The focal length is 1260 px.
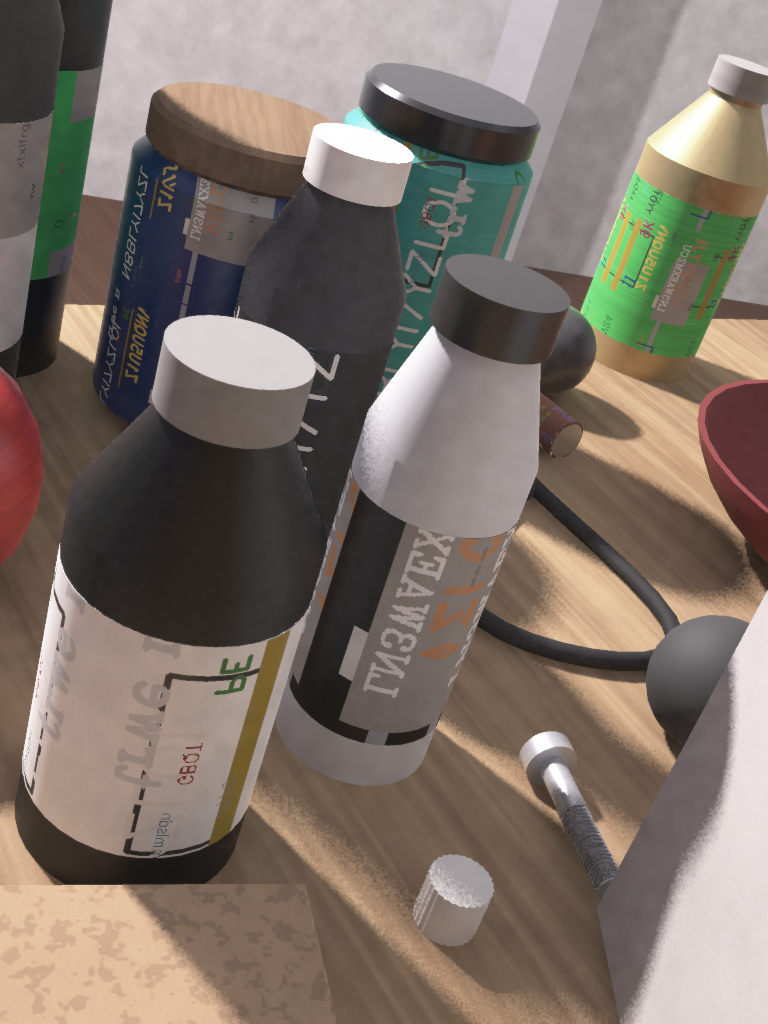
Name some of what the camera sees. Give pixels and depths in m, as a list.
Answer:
- bottle (423, 526): 0.297 m

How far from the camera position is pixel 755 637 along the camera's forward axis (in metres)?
0.272

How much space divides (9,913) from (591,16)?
9.581 ft

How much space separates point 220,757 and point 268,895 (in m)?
0.032

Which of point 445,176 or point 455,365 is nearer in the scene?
point 455,365

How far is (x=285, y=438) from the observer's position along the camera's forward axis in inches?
9.65

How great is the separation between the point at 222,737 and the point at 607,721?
0.165 meters

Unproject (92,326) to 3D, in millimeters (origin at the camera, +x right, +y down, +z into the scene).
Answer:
(-121, -77, 523)

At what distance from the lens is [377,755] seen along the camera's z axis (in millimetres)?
335

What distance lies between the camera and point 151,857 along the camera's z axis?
28.0 centimetres

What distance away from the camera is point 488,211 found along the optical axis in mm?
473

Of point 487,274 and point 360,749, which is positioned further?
point 360,749

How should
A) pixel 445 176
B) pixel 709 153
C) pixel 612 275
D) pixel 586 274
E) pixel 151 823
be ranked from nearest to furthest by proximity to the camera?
pixel 151 823, pixel 445 176, pixel 709 153, pixel 612 275, pixel 586 274

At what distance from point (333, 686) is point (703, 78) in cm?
349.5

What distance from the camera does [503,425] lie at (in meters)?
0.289

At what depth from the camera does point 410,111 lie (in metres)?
0.454

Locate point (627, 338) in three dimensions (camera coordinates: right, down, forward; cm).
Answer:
(12.2, -8.7, 63.4)

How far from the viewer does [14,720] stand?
1.065 ft
